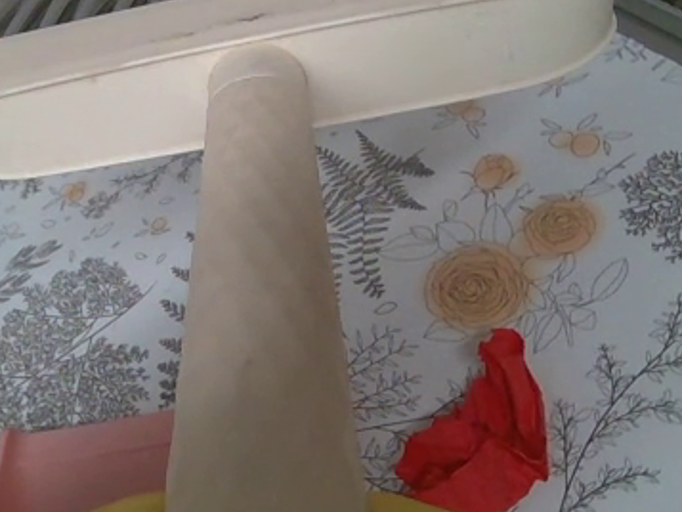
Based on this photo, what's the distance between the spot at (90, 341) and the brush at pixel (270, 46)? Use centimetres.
Around 23.0 cm.

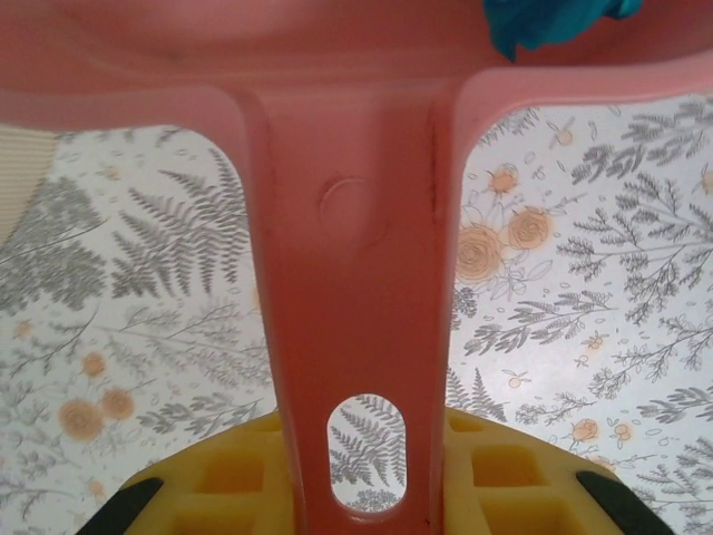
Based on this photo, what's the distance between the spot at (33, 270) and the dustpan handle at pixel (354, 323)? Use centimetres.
Around 39.5 cm.

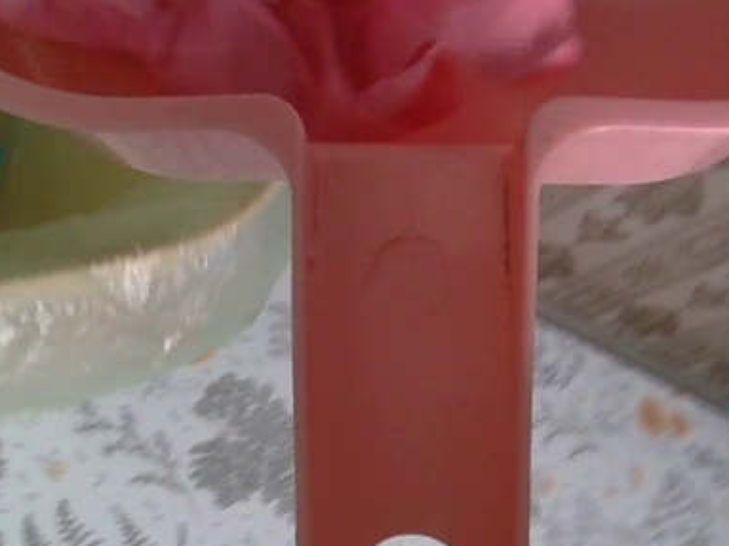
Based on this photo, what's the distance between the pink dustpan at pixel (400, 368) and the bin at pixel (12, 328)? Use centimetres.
Around 12.9 cm.

